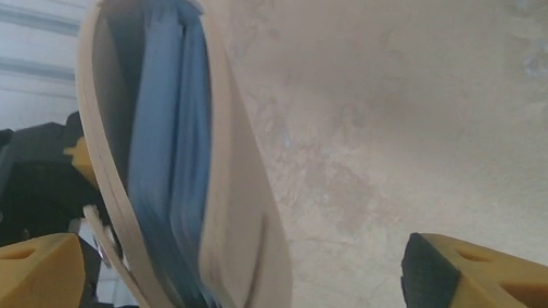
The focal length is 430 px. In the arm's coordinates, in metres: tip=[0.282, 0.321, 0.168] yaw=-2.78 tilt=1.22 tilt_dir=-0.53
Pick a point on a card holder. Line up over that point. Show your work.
Card holder: pixel (169, 168)
Spot straight below the gripper: (244, 253)
Offset right in the picture ≈ -0.002 m
Offset up in the picture ≈ 0.018 m
Picture right, in the arm's axes = (cos(yaw), sin(yaw)) = (cos(-2.78), sin(-2.78)) = (-0.935, -0.354)
Picture up, in the arm's axes = (-sin(yaw), cos(yaw)) = (0.354, -0.935)
Move = offset right × picture right + offset up × picture up = -0.002 × (-0.935, -0.354) + 0.018 × (0.354, -0.935) = (0.008, -0.016) m
Goal = tip + move = (0.282, 0.321) + (0.008, -0.016) = (0.290, 0.305) m
Distance to move = √(0.008² + (-0.016)²) = 0.018 m
Lined up already (within 0.02 m)? 0.018 < 0.02, so yes
